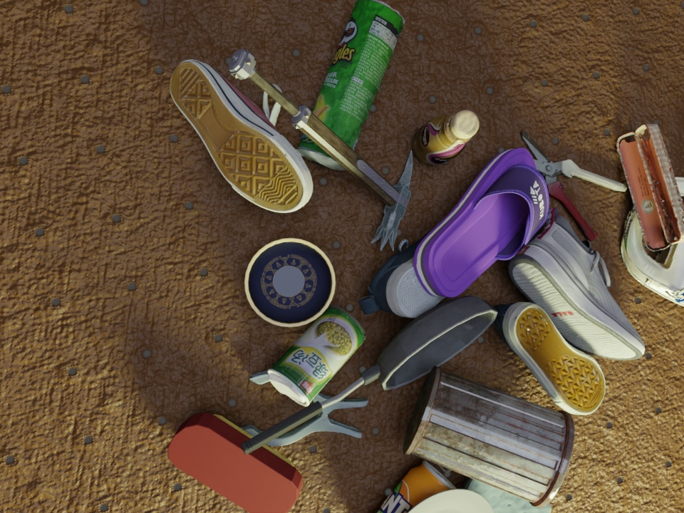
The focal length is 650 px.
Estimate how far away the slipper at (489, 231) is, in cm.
85.7
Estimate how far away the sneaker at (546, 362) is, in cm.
94.1
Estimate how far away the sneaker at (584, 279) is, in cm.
95.4
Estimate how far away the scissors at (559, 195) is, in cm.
98.2
